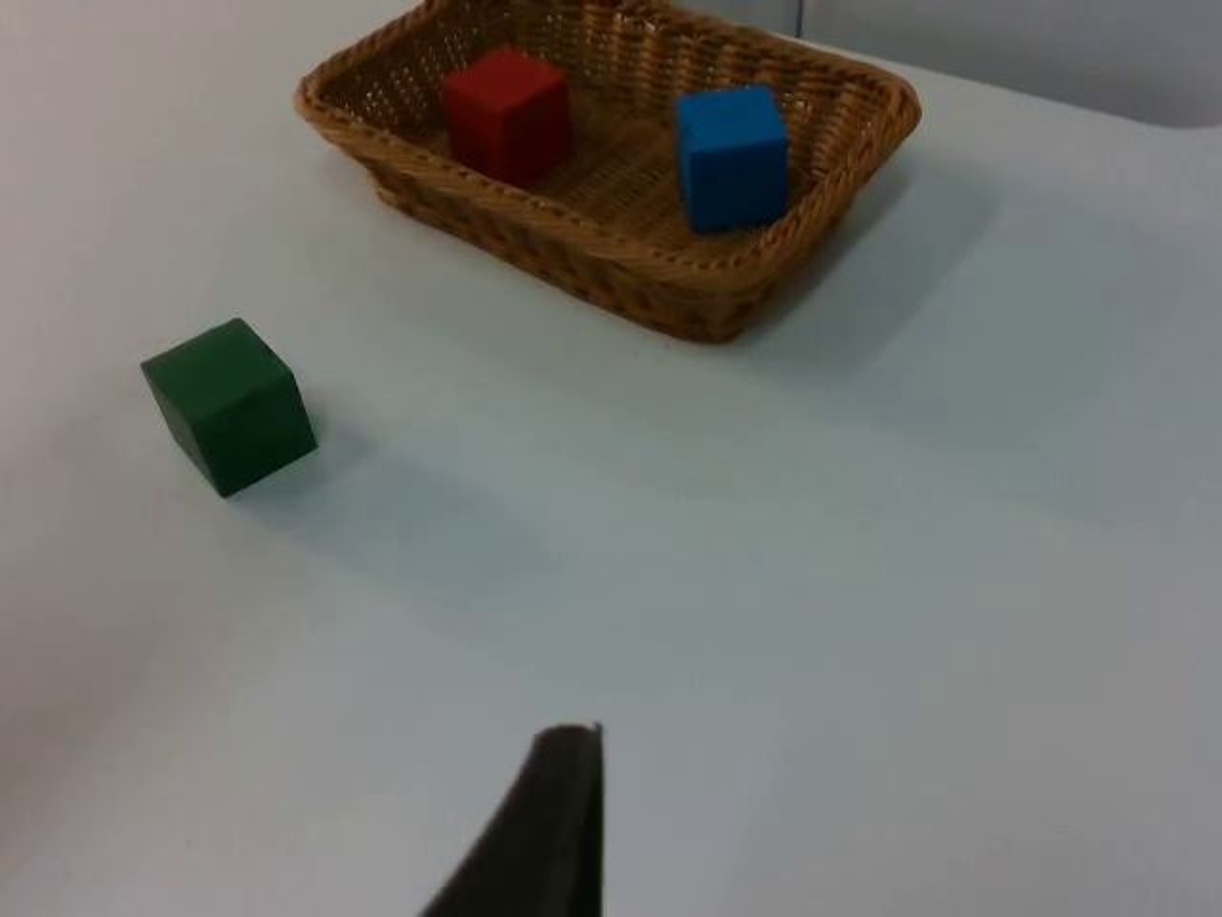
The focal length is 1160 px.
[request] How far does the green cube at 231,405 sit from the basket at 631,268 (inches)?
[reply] about 7.3 inches
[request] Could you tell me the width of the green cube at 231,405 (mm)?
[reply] about 61 millimetres
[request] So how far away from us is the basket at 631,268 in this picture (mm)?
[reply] about 530 millimetres
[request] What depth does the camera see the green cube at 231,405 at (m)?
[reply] about 0.494 metres
